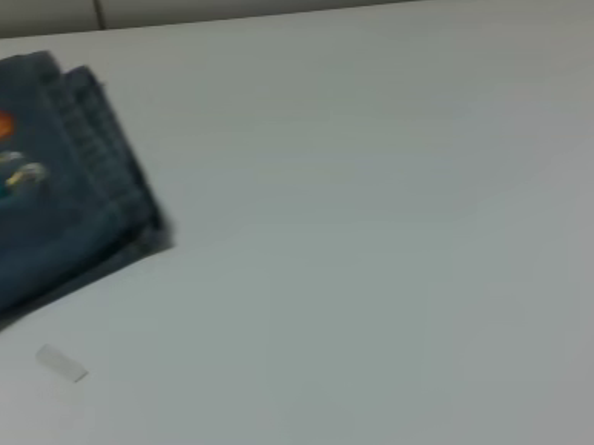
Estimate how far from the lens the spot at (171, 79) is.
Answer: ~64.3 centimeters
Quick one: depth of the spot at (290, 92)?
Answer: ~62.5 centimeters
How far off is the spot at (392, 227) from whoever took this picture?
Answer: ~53.2 centimeters
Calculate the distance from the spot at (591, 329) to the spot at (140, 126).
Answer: ~30.5 centimeters
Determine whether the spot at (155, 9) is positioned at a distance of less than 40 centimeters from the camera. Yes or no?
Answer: no
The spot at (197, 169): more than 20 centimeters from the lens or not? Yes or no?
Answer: yes
